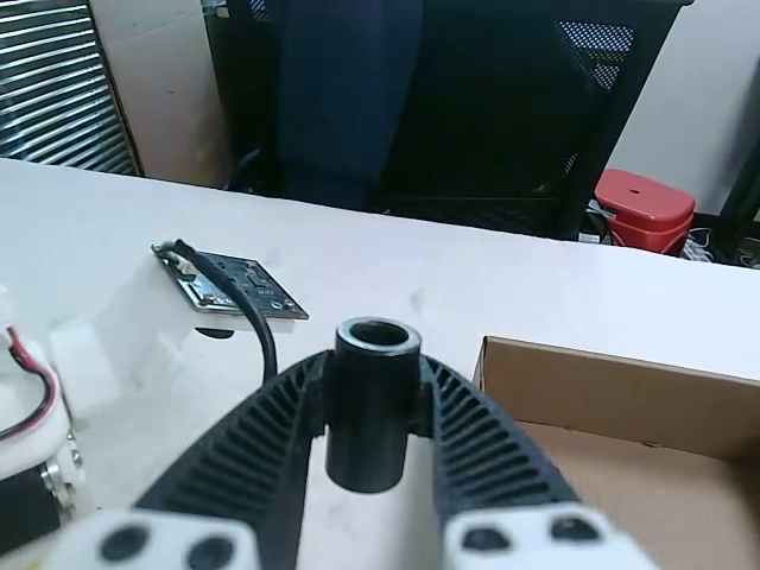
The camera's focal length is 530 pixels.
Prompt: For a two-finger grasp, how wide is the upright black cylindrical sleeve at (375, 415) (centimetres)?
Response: Approx. 2.3 centimetres

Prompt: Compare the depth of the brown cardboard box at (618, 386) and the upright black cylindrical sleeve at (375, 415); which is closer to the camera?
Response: The upright black cylindrical sleeve

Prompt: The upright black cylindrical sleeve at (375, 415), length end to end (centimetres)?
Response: Approx. 4.4 centimetres

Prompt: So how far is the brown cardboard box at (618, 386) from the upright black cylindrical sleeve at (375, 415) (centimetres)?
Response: Approx. 17.7 centimetres

